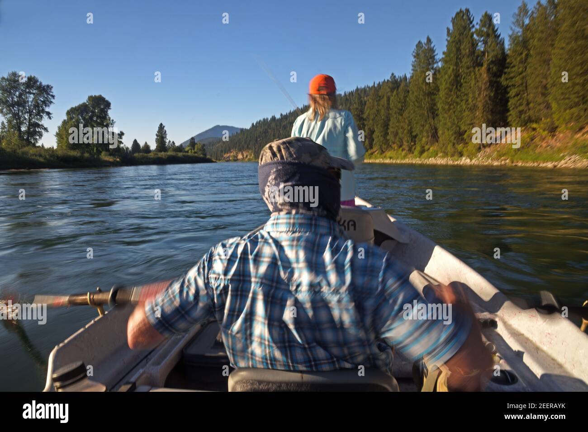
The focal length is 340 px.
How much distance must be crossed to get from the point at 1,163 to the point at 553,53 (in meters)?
65.9

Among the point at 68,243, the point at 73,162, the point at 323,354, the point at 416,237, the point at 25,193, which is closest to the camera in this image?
the point at 323,354

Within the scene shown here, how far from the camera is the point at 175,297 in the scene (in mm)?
1330

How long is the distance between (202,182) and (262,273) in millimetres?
30110

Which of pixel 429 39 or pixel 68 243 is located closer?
pixel 68 243

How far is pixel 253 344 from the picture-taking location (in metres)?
1.26

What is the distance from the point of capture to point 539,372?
2.23m

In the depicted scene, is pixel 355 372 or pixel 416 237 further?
pixel 416 237

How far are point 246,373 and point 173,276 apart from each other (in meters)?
6.80

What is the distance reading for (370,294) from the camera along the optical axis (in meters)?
1.16

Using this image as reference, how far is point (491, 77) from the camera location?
155 feet

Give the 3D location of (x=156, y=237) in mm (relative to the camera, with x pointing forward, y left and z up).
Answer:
(10664, 4286, -669)

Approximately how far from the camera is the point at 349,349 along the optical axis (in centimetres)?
123

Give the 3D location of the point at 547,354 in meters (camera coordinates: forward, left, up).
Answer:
(2.39, -1.77, -0.97)

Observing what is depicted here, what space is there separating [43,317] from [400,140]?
7077 centimetres

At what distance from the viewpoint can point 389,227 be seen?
523 centimetres

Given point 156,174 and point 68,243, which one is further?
point 156,174

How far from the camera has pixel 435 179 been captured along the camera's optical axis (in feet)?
84.0

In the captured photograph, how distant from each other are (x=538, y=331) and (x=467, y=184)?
20.8 m

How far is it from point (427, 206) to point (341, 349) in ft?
46.7

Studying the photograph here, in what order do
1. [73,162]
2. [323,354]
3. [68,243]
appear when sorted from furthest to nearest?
[73,162] → [68,243] → [323,354]

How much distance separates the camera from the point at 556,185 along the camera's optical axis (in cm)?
1753

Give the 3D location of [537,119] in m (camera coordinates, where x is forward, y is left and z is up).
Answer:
(39.97, -28.36, 11.32)
